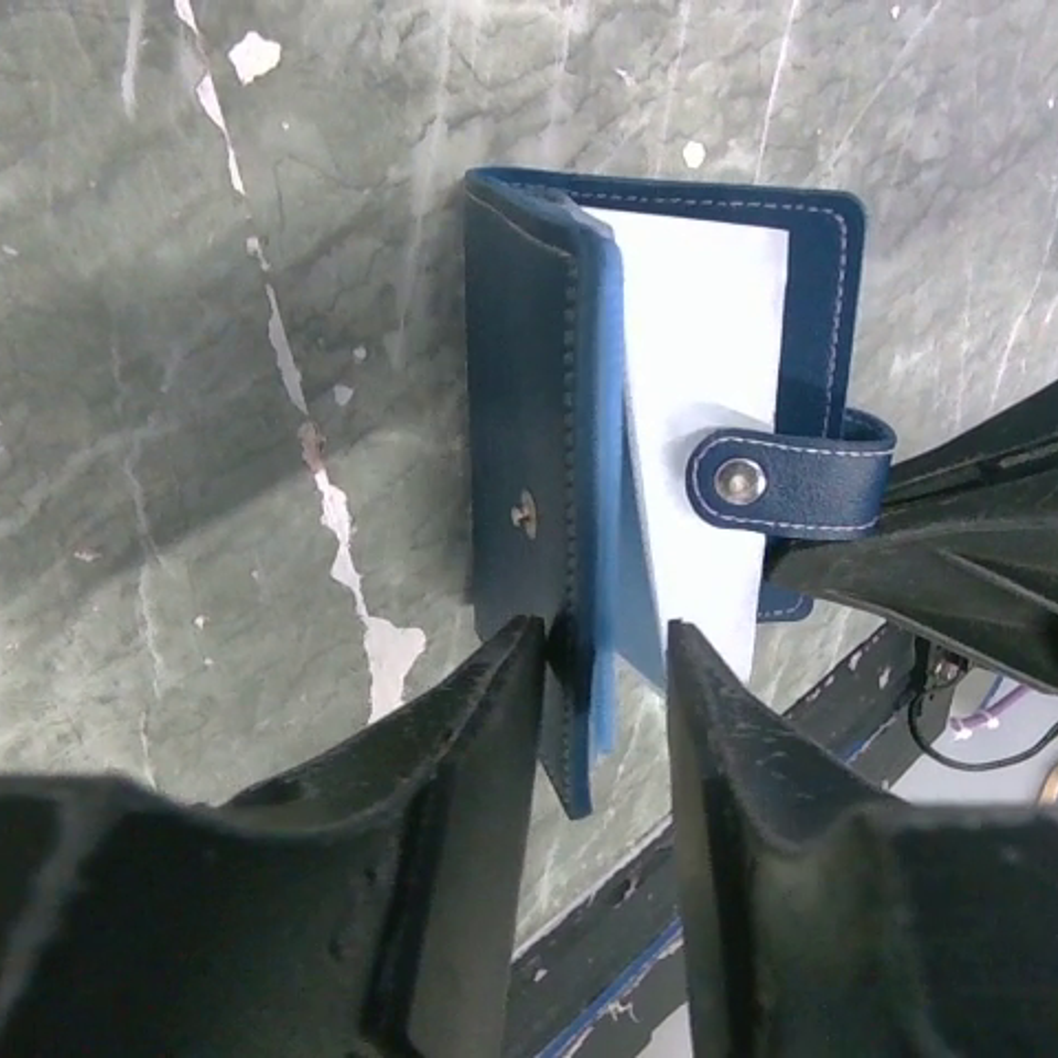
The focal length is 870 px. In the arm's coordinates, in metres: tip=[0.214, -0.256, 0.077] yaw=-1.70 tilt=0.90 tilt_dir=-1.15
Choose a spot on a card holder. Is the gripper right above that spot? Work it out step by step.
Card holder: pixel (569, 523)
Spot straight below the gripper: (501, 568)
Error right in the picture: about -0.010 m, ignoring height (the point only appears right of the landing spot because of the viewpoint)
Error up in the picture: about 0.025 m
Picture right, in the arm's axes = (cos(yaw), sin(yaw)) = (cos(-1.70), sin(-1.70)) = (-0.129, -0.992)
Picture up, in the arm's axes = (-sin(yaw), cos(yaw)) = (0.992, -0.129)
Move = error right * picture right + error up * picture up = -0.010 * (-0.129, -0.992) + 0.025 * (0.992, -0.129) = (0.026, 0.007) m
Target = tip + move = (0.214, -0.256) + (0.026, 0.007) = (0.240, -0.249) m
Length of the move = sqrt(0.026^2 + 0.007^2) = 0.027 m
Lined up (within 0.02 m)? 0.027 >= 0.02, so no
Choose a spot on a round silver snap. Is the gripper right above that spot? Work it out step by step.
Round silver snap: pixel (741, 483)
Spot straight below the gripper: (501, 568)
Error right in the picture: about 0.030 m
Error up in the picture: about 0.020 m
Picture right, in the arm's axes = (cos(yaw), sin(yaw)) = (cos(-1.70), sin(-1.70)) = (-0.129, -0.992)
Picture up, in the arm's axes = (-sin(yaw), cos(yaw)) = (0.992, -0.129)
Move = error right * picture right + error up * picture up = 0.030 * (-0.129, -0.992) + 0.020 * (0.992, -0.129) = (0.016, -0.032) m
Target = tip + move = (0.214, -0.256) + (0.016, -0.032) = (0.230, -0.288) m
Length of the move = sqrt(0.016^2 + (-0.032)^2) = 0.036 m
Lined up (within 0.02 m)? 0.036 >= 0.02, so no
